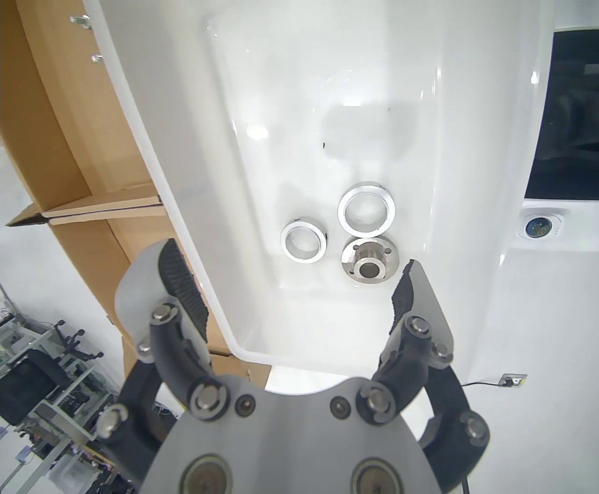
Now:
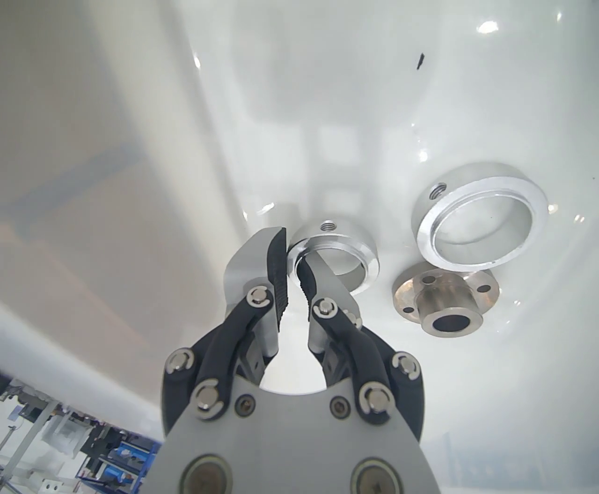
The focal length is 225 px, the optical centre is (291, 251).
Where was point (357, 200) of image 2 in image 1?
[310, 204]
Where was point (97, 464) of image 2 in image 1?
out of view
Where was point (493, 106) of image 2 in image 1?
[357, 157]
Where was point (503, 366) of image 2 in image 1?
hidden
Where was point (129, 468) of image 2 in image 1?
out of view
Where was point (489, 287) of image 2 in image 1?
[390, 249]
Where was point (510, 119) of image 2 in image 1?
[366, 161]
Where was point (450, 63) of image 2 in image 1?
[334, 144]
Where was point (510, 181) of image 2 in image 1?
[370, 187]
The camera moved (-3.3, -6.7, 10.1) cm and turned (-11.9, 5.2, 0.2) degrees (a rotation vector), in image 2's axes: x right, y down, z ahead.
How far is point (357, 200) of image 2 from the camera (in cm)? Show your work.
Same point in image 1: (310, 204)
Lens distortion: small
Without the rotation = (310, 204) rotated by (11.9, -5.2, -0.2) degrees = (290, 152)
Disparity in x = 290 - 357 = -67 px
Pixels from centre = 290 - 291 = -1 px
Depth = (focal length · move right - pixels from centre · move ahead) / disparity = (225 · (-3.3) - (-1) · 10.1) / (-67) = (-742.5 - (-10.1)) / (-67) = -732.4 / (-67) = 10.9 cm
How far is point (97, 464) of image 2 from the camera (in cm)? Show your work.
Same point in image 1: out of view, so can't triangulate
Estimated depth ≈ 346.1 cm
